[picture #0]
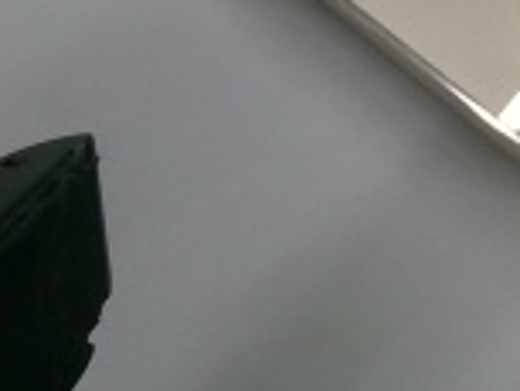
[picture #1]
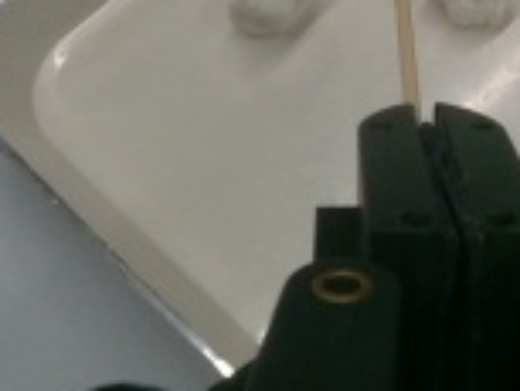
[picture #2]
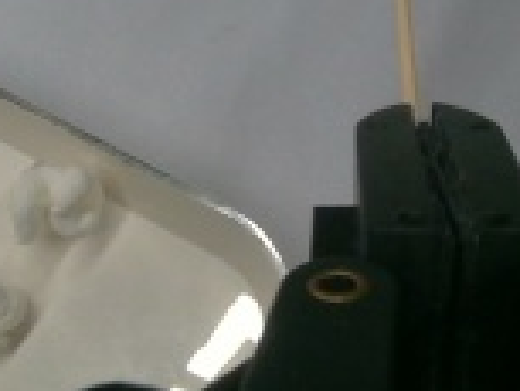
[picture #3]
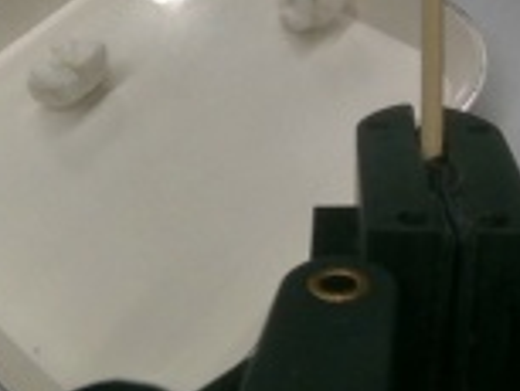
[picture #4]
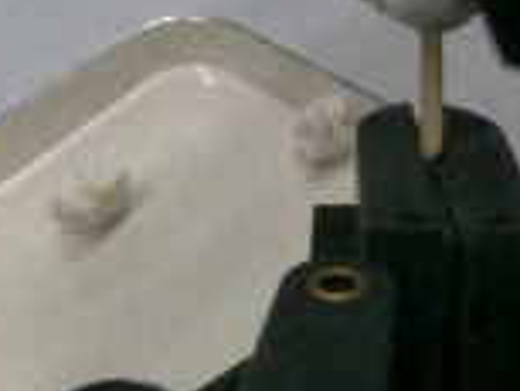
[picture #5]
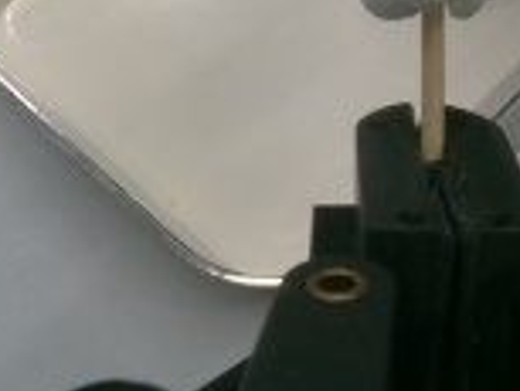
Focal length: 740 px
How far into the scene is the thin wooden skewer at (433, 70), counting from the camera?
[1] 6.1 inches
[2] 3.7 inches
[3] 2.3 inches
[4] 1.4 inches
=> 2
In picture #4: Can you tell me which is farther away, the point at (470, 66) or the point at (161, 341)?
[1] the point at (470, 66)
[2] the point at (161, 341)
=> 1
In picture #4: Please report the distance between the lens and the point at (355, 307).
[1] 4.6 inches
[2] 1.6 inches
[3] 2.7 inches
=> 3
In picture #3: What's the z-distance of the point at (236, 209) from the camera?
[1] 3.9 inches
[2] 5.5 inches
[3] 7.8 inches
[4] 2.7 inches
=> 3
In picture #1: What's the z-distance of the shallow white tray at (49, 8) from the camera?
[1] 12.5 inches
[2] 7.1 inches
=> 2
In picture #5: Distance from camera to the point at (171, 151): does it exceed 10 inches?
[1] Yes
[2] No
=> 2
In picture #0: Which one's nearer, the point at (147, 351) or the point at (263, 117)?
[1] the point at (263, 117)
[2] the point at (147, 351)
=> 2
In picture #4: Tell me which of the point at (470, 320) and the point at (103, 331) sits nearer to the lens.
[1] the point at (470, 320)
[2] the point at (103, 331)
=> 1
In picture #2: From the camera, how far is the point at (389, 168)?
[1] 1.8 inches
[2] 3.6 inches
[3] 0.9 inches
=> 2
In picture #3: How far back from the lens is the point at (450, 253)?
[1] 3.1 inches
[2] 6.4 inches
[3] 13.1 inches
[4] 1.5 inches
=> 1
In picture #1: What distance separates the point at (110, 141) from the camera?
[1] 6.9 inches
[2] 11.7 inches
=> 1
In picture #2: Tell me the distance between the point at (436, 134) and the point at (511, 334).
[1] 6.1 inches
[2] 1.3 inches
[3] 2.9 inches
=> 2
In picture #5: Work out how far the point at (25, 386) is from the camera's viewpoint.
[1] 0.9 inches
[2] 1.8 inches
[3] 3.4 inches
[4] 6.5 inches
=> 4
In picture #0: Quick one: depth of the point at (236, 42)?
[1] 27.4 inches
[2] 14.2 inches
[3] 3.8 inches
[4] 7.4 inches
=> 4
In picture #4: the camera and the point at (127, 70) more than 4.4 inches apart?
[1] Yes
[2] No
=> 1
